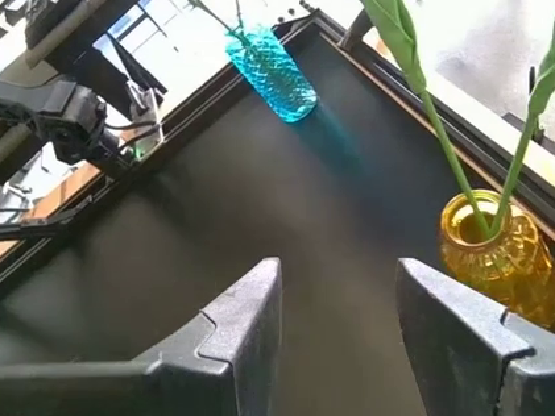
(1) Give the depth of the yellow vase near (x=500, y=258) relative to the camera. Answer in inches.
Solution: Roughly 8.5 in.
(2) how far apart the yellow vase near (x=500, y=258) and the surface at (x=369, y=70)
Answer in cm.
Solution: Roughly 33.9 cm.
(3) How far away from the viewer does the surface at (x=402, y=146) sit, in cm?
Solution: Roughly 41.5 cm.
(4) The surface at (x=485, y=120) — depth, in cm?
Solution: Roughly 36.0 cm.
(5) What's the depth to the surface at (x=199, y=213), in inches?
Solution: Roughly 21.5 in.
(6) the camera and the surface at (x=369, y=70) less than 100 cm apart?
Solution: Yep.
